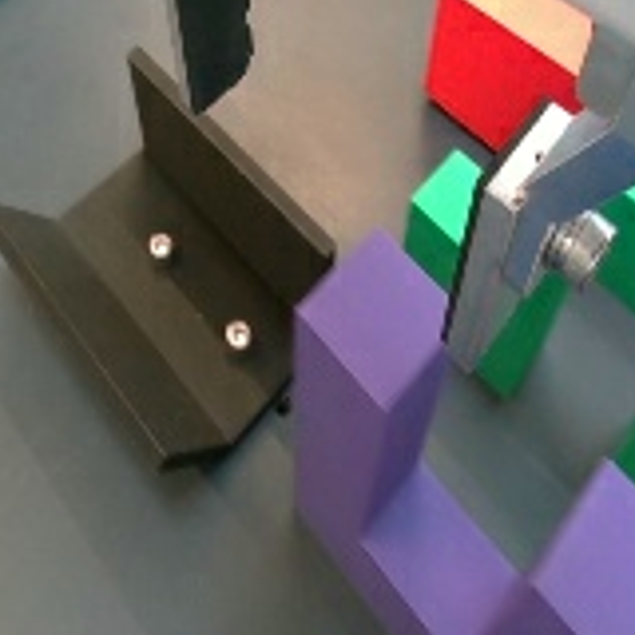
Question: Depth-wise, pixel (236,629) or pixel (192,327): which comes first?
Answer: Pixel (236,629).

Question: Compute the depth of pixel (57,172) in camera coordinates. Answer in inches.
Answer: Roughly 11.9 inches.

Question: what is distance of pixel (498,212) to the camera
Answer in inches.
Answer: Roughly 4.5 inches.

Question: In terms of depth, which comes first from the camera: pixel (351,506) or pixel (601,406)?
Answer: Pixel (351,506).

Question: Find the distance between pixel (390,613) and the camera. Answer in inches.
Answer: Roughly 8.1 inches.

Question: Distance, pixel (57,172) to pixel (498,212) in inches?
Answer: Roughly 9.9 inches.

Question: How far off is pixel (390,613) from pixel (601,406) in inches?
Answer: Roughly 4.6 inches.

